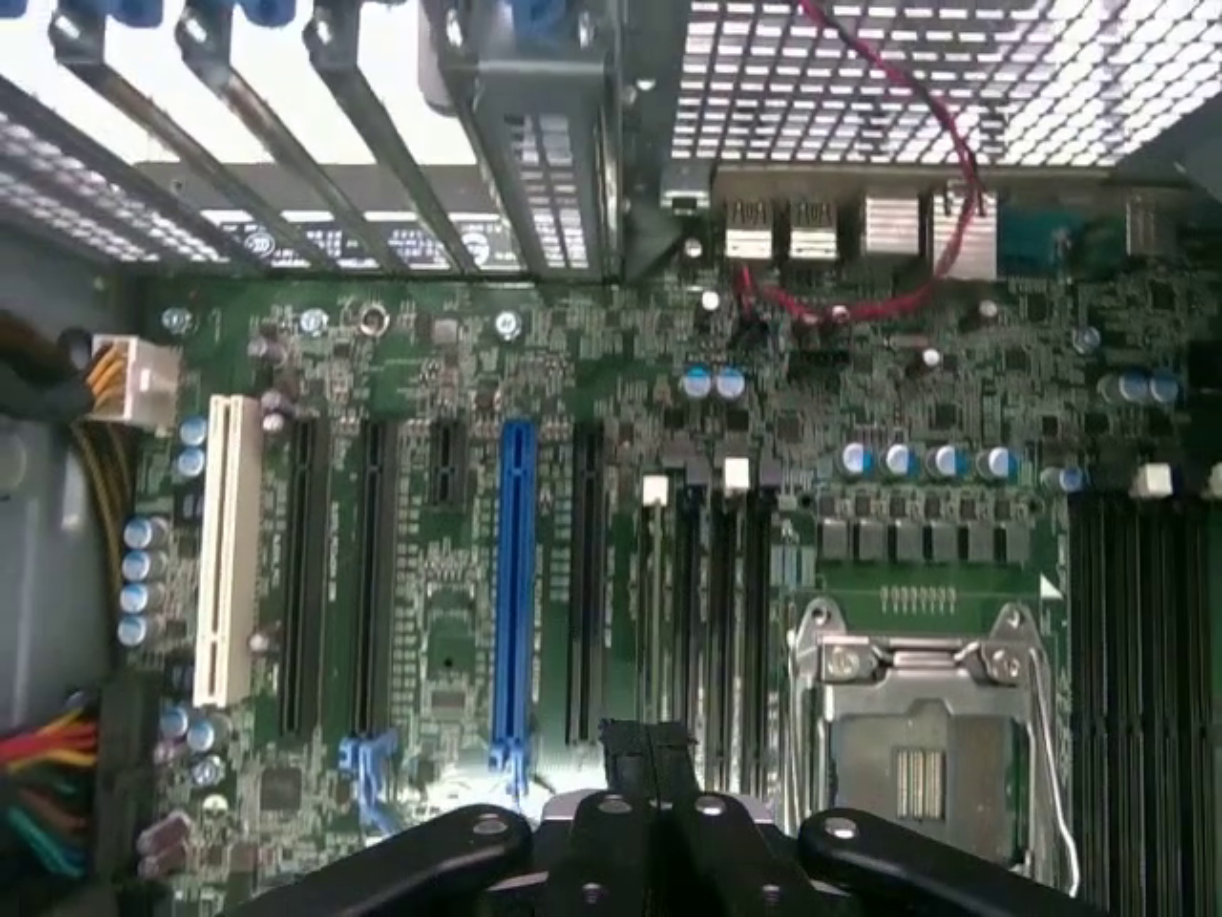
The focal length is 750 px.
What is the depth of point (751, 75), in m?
0.15
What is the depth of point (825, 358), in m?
0.21
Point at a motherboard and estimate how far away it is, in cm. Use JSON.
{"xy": [531, 514], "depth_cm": 21.5}
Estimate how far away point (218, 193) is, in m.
0.17
